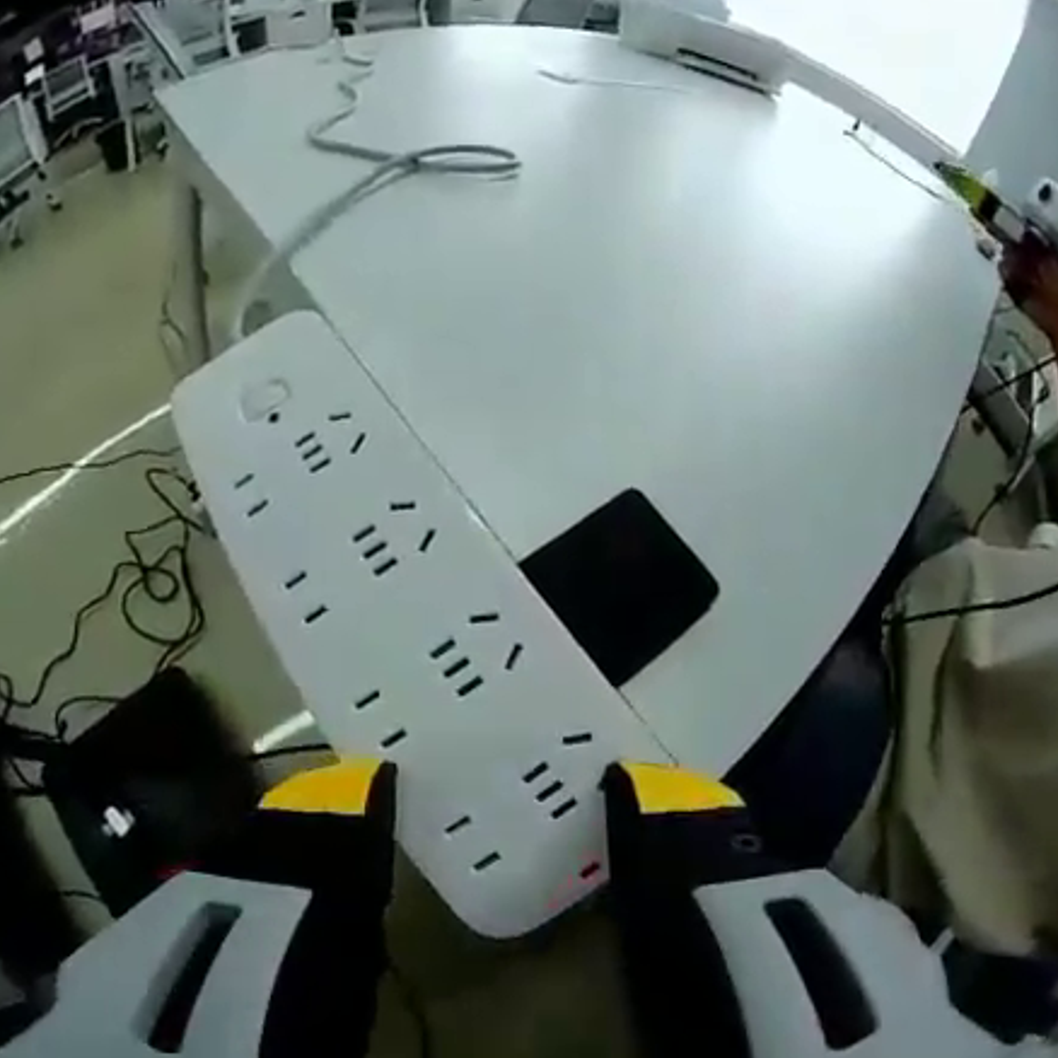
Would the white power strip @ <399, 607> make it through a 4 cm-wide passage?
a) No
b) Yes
a) No
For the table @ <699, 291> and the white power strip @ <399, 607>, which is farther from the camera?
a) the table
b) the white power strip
a) the table
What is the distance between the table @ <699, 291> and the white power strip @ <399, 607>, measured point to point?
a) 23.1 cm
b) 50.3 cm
a) 23.1 cm
